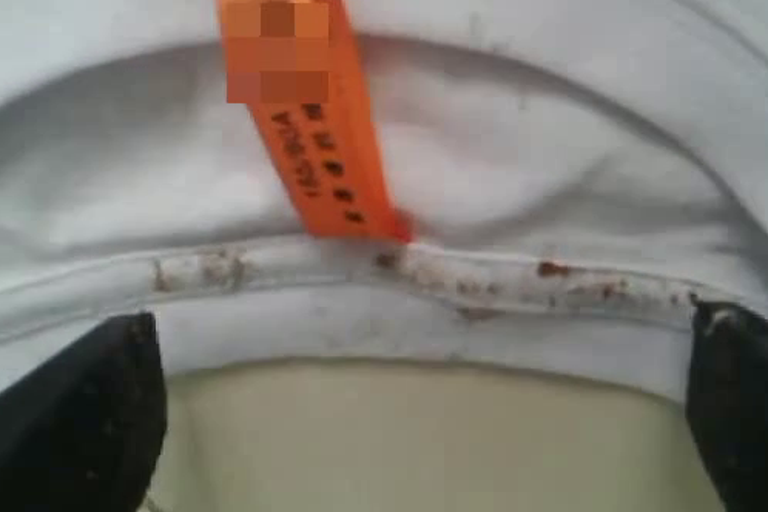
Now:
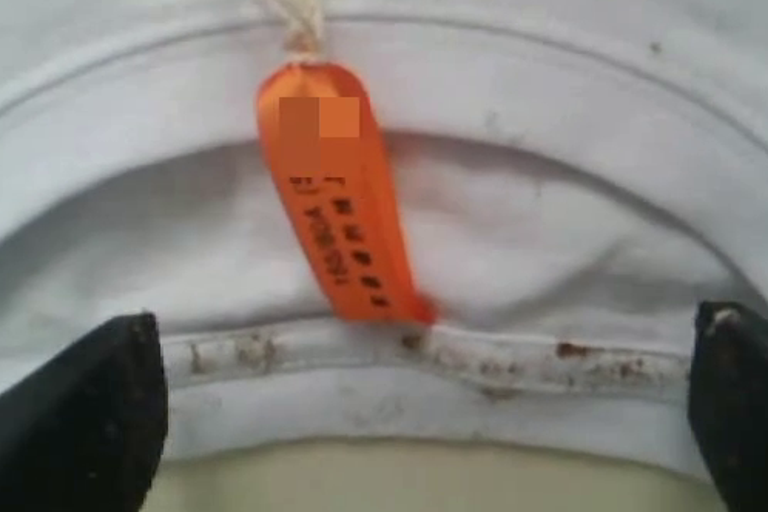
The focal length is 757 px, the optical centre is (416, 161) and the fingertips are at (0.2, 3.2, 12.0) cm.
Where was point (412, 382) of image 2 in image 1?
[387, 302]
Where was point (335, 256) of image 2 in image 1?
[305, 167]
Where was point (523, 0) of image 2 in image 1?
out of view
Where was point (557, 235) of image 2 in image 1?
[542, 149]
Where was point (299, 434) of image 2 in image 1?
[272, 354]
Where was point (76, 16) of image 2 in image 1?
out of view
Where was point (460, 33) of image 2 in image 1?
out of view
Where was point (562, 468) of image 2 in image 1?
[541, 389]
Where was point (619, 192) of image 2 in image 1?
[608, 104]
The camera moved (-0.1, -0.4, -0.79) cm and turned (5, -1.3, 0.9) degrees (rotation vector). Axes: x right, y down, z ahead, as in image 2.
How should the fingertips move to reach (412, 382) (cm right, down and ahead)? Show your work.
Match in image 1: (387, 302)
Lens distortion: small
With the camera's turn undone = (387, 302) rotated by (-5, 1.3, -0.9) degrees = (407, 372)
Shift in y = 372 - 382 = -10 px
Pixels from centre = 372 - 161 = 211 px
Depth = (focal length * move down - pixels from centre * move ahead) / shift = (757 * (-0.4) - 211 * (-0.79)) / (-10) = (-302.8 - (-166.69)) / (-10) = -136.11 / (-10) = 13.6 cm
Right of the camera = (x - centre x) * depth / focal length = (412 - 416) * 13.6 / 757 = -0.1 cm
Down from the camera = (y - centre y) * depth / focal length = (382 - 161) * 13.6 / 757 = 4.0 cm
Offset = (right, down, depth) - fingertips = (-0.1, 4.0, 13.6) - (0.2, 3.2, 12.0) = (-0.3, 0.8, 1.6) cm
Is that point where the fingertips would close? maybe
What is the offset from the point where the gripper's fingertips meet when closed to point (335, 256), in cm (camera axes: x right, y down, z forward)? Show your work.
Match in image 1: (305, 167)
Lens distortion: small
With the camera's turn undone = (305, 167) rotated by (-5, 1.3, -0.9) degrees = (323, 235)
Shift in y = 235 - 256 = -21 px
Pixels from centre = 235 - 161 = 74 px
Depth = (focal length * move down - pixels from centre * move ahead) / shift = (757 * (-0.4) - 74 * (-0.79)) / (-21) = (-302.8 - (-58.46)) / (-21) = -244.34 / (-21) = 11.6 cm
Right of the camera = (x - centre x) * depth / focal length = (335 - 416) * 11.6 / 757 = -1.2 cm
Down from the camera = (y - centre y) * depth / focal length = (256 - 161) * 11.6 / 757 = 1.5 cm
Offset = (right, down, depth) - fingertips = (-1.2, 1.5, 11.6) - (0.2, 3.2, 12.0) = (-1.4, -1.7, -0.4) cm
Is that point where the fingertips would close? maybe
